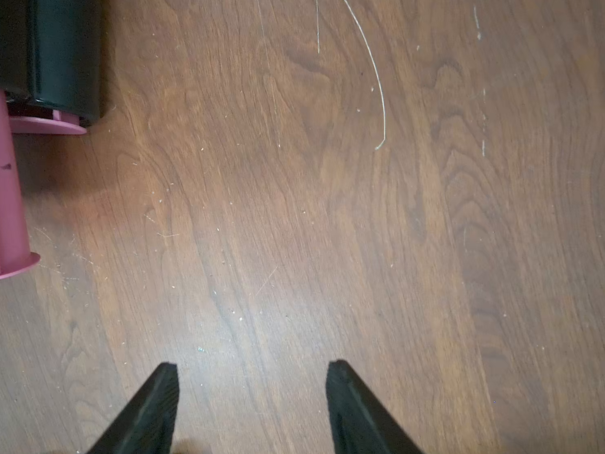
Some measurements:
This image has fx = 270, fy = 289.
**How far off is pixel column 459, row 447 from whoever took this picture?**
240 mm.

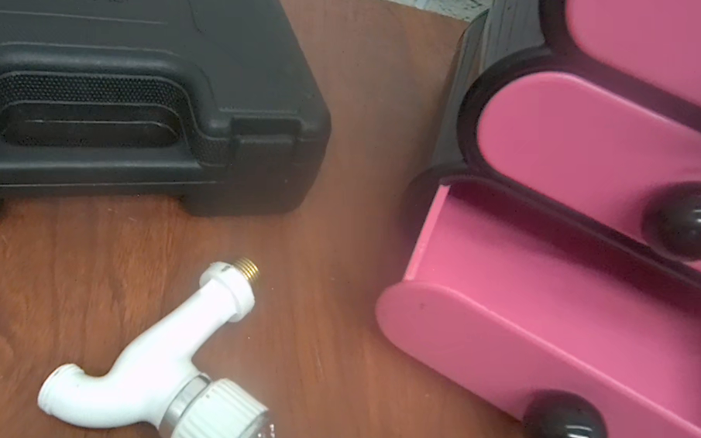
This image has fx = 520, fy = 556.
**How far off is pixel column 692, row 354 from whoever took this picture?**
332 mm.

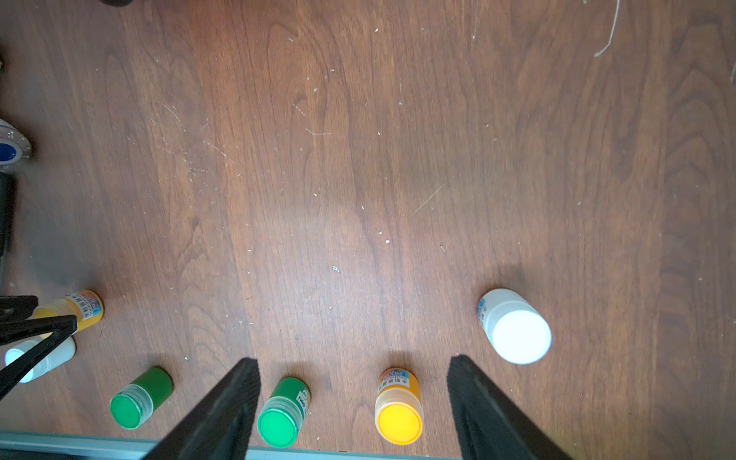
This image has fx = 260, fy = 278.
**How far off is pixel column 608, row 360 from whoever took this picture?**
179 mm.

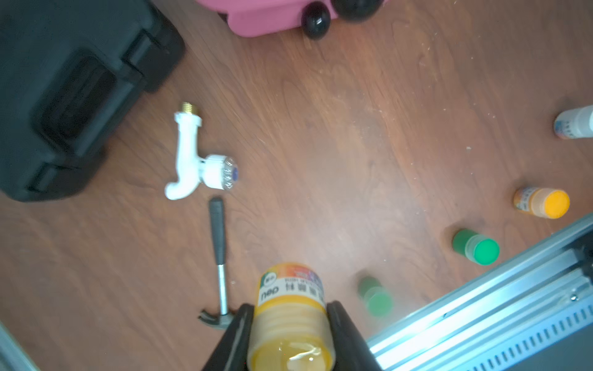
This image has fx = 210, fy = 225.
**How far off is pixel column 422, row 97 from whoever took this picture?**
259 mm.

